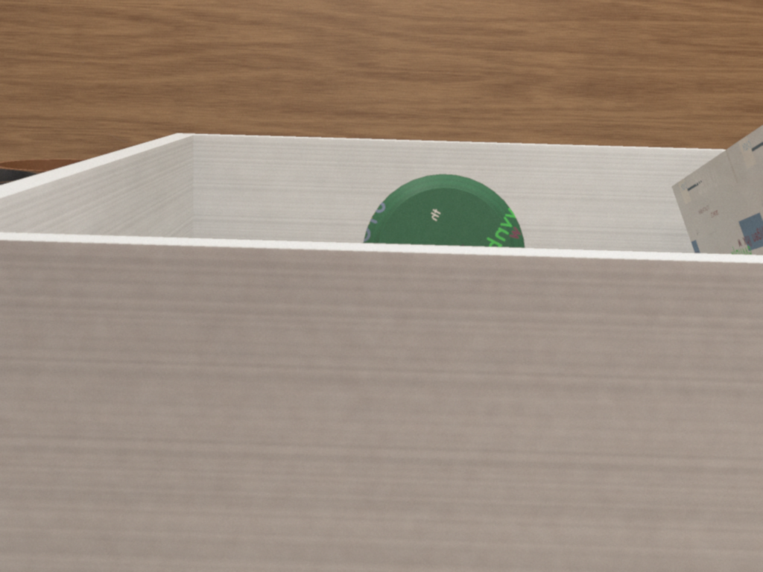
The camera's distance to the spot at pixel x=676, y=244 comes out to 25.2in.
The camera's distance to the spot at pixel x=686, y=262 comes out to 9.8in.
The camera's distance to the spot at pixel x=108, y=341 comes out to 10.0in.
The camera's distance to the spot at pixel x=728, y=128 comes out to 40.7in.
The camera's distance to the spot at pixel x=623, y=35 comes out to 39.7in.
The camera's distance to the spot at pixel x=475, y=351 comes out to 10.0in.
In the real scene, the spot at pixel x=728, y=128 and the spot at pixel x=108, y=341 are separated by 34.4in, point to point.
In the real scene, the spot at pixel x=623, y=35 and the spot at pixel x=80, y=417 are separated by 32.9in, point to point.
